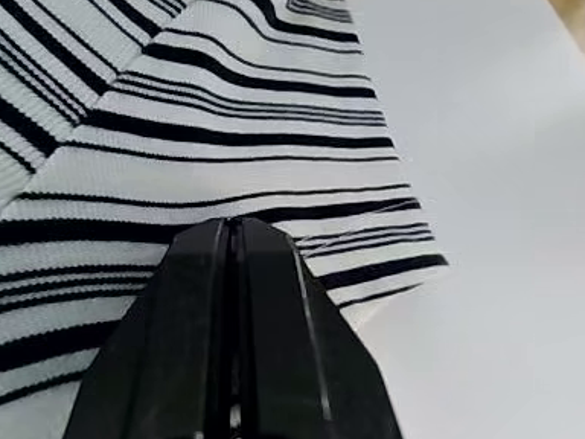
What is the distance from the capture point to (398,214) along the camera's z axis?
14.3 cm

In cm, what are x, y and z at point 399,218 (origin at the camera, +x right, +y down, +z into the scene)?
(3.2, 0.0, 14.3)

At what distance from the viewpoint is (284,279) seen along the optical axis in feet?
0.244

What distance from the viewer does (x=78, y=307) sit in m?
0.078

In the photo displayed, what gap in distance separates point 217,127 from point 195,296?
5.1 cm

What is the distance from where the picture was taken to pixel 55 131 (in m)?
0.088

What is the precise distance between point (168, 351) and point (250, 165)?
0.199 feet

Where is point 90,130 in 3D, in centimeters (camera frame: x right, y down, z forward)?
(-4.2, -1.9, 9.2)

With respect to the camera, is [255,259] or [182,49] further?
[182,49]

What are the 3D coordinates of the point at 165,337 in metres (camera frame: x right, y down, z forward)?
(-0.018, 0.017, 0.064)

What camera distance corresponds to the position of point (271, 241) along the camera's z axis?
87 millimetres

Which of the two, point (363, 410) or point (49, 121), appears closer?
point (363, 410)

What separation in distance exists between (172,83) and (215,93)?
1.1cm

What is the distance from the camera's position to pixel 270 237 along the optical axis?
0.090 metres

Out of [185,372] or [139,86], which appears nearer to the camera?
[185,372]

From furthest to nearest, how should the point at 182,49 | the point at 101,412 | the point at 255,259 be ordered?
the point at 182,49, the point at 255,259, the point at 101,412

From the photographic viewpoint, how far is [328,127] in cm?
13.2

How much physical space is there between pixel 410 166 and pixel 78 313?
0.354ft

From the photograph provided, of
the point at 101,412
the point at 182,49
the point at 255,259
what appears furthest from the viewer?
the point at 182,49

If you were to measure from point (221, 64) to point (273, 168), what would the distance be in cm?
3.0

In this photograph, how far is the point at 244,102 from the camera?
117 millimetres

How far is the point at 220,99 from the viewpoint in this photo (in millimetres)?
113

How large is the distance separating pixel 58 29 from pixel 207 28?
0.038 meters
